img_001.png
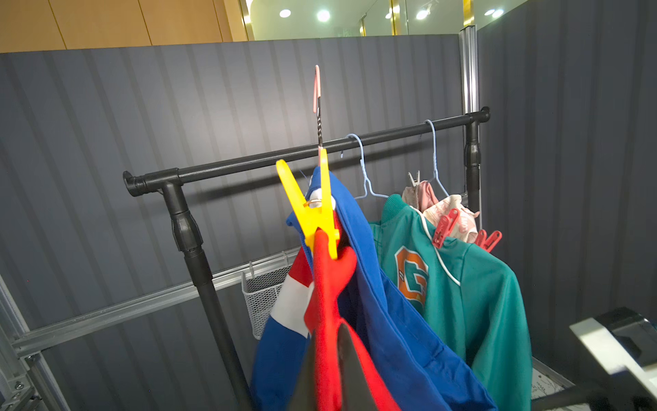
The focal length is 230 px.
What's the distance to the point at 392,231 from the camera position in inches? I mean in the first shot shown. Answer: 14.2
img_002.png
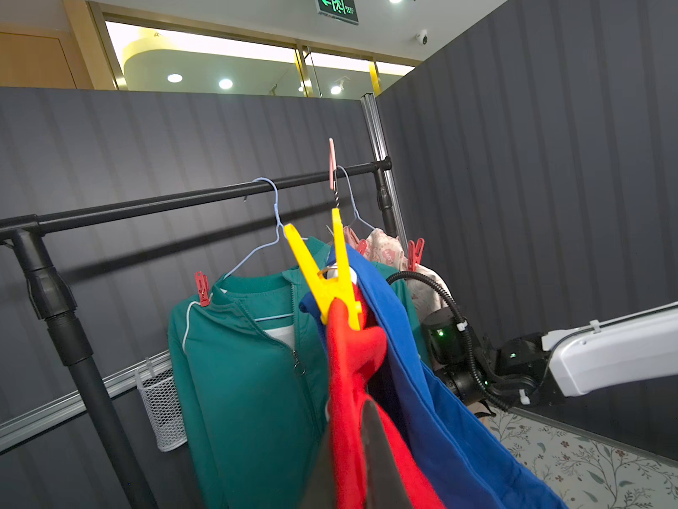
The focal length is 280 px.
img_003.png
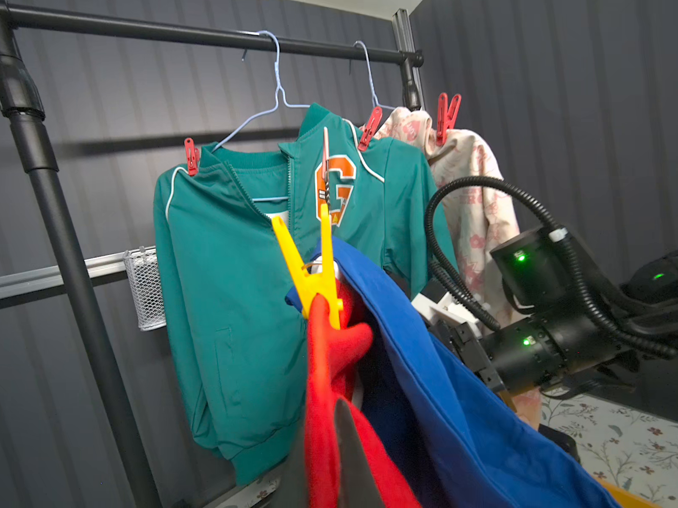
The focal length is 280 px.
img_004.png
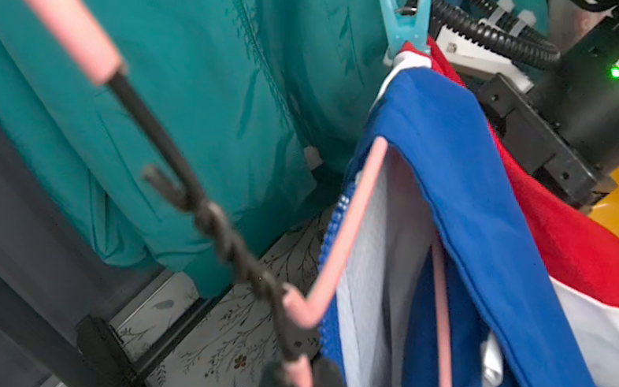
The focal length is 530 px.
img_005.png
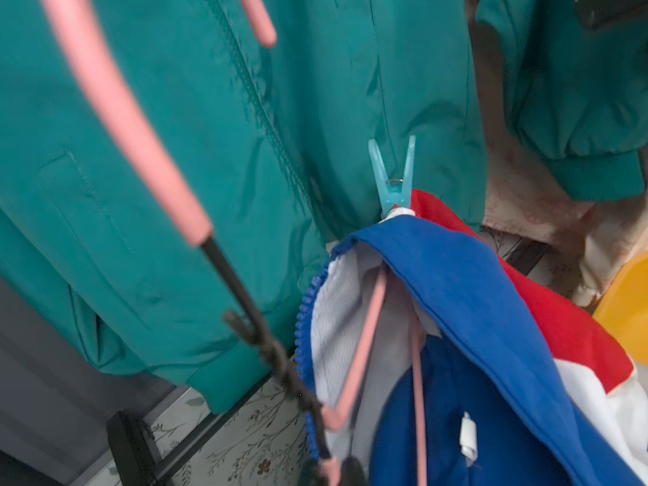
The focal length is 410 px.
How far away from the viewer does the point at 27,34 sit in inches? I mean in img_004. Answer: 13.6
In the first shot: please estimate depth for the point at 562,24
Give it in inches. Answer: 20.3
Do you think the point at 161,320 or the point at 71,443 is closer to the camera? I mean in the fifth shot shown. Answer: point at 161,320
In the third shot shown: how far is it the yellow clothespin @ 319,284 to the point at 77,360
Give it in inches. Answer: 21.3
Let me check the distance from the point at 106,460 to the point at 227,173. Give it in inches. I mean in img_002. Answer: 21.8
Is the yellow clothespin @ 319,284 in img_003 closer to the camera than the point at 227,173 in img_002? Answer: yes
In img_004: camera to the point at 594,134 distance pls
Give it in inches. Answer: 9.6
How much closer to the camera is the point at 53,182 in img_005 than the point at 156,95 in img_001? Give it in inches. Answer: 9.3
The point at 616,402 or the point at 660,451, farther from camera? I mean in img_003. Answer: point at 616,402
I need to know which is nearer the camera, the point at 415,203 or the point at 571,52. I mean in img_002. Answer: point at 571,52
